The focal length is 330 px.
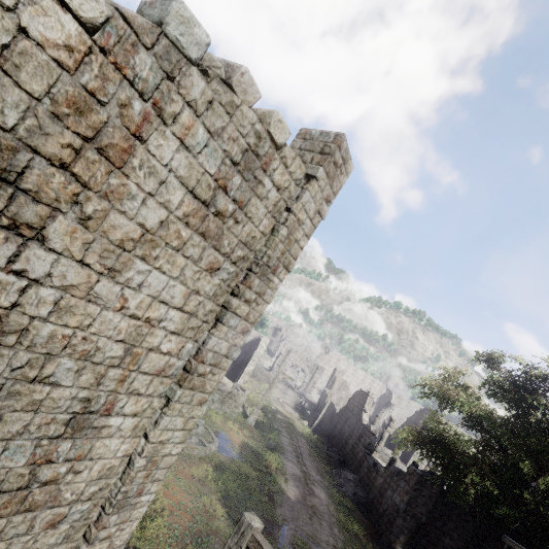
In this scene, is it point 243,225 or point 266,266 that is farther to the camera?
point 266,266

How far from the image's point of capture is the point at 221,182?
6074 millimetres

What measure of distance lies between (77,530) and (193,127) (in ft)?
26.9

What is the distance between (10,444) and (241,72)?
6861 millimetres

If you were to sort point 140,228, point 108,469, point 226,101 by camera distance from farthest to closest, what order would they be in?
1. point 108,469
2. point 226,101
3. point 140,228

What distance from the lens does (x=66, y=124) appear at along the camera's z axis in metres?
3.84

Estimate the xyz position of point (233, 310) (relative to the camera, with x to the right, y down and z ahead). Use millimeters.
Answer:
(-956, 813, 7347)

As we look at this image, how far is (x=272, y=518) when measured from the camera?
1470 centimetres

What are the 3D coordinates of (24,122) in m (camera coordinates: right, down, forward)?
(-2.77, -1.68, 3.52)

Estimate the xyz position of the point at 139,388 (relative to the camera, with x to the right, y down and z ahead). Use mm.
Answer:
(-2741, 2304, 6430)

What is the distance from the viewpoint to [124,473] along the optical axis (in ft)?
22.3

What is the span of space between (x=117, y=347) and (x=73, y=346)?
2.60 ft

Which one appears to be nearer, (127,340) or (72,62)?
(72,62)

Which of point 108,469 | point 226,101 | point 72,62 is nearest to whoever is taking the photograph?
point 72,62

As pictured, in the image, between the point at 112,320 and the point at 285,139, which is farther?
the point at 285,139

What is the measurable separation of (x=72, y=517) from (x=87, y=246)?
222 inches

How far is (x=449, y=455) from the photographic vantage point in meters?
15.7

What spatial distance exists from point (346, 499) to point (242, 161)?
80.1 feet

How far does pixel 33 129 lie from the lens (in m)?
3.61

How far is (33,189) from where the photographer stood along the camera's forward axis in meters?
3.83

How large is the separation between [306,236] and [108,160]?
17.1 ft

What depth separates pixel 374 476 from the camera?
23.9m

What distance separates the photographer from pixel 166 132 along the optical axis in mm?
4870
